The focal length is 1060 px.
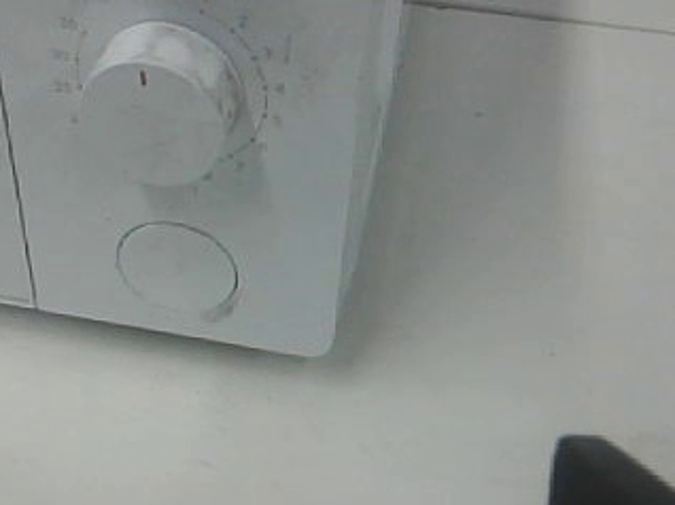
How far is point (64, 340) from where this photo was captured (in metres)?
0.34

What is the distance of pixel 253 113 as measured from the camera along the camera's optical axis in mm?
263

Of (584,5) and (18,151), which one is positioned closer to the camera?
(18,151)

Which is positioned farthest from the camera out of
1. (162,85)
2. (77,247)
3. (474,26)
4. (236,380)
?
(474,26)

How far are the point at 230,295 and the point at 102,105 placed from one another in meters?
0.08

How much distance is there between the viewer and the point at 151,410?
1.060ft

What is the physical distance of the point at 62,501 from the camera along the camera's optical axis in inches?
11.66

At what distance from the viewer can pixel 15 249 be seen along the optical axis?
31.0cm

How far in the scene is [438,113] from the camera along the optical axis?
1.484 ft

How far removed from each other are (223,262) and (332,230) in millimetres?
34

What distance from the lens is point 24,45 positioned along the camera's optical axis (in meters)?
0.26

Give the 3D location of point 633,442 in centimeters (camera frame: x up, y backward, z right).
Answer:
(-5.7, -33.0, 8.8)

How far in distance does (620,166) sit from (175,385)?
20.7 centimetres

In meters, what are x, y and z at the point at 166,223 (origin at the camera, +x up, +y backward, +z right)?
(0.008, -0.292, -0.048)

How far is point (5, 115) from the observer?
27.8cm

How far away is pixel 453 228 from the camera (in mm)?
398

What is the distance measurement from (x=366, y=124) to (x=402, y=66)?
0.605ft

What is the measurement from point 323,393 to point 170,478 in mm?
57

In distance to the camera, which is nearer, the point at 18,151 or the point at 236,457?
the point at 18,151

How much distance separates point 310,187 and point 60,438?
0.11 meters

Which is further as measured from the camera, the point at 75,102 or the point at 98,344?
the point at 98,344

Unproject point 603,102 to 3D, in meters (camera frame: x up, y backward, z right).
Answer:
(0.064, -0.466, 0.114)

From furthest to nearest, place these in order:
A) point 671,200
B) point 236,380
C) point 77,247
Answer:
1. point 671,200
2. point 236,380
3. point 77,247
